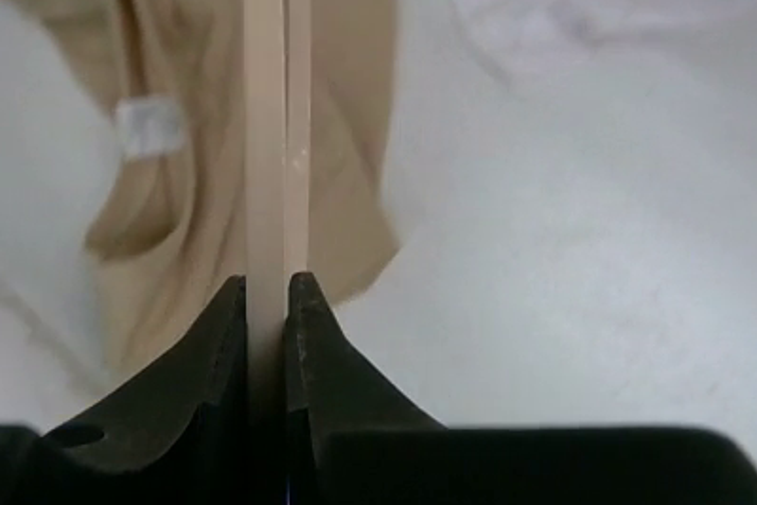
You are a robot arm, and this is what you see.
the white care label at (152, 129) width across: 3.9 cm
